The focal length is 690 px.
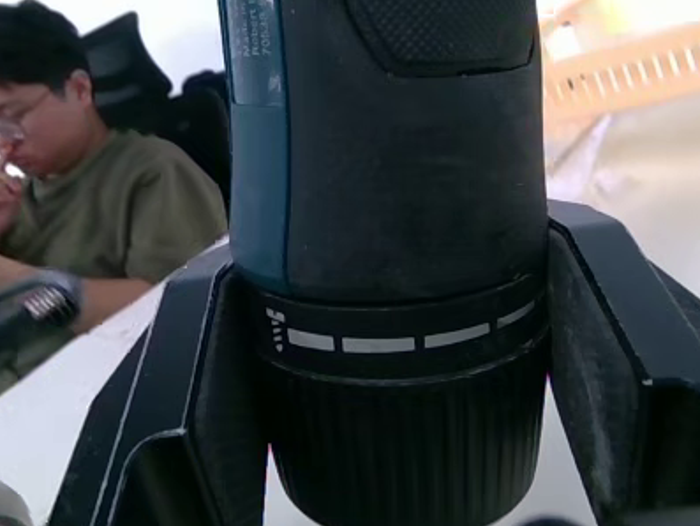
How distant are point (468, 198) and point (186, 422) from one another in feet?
0.118

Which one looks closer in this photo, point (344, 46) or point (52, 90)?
point (344, 46)

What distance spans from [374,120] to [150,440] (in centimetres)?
3.7

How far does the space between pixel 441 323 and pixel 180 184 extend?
96.0cm

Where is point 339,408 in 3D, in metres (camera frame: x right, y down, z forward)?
(-0.001, 0.016, 0.079)

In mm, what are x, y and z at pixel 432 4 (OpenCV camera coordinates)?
(8, -25, 66)

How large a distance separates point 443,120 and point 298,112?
1.5cm

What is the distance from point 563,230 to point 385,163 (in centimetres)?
2.5

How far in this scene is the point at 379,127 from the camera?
0.228 feet

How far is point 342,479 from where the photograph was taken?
0.274 ft

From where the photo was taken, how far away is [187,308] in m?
0.077

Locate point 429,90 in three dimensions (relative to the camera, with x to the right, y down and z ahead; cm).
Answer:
(0.8, -1.7, 6.9)

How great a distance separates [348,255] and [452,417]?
23mm

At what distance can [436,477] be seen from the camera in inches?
3.29

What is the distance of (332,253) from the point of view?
74mm

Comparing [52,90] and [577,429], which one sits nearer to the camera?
[577,429]

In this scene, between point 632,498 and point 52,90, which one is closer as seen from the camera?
point 632,498

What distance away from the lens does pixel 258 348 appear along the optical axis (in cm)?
8.4

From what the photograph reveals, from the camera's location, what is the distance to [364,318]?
75 mm

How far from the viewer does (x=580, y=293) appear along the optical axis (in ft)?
0.237

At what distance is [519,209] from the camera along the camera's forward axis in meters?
0.077
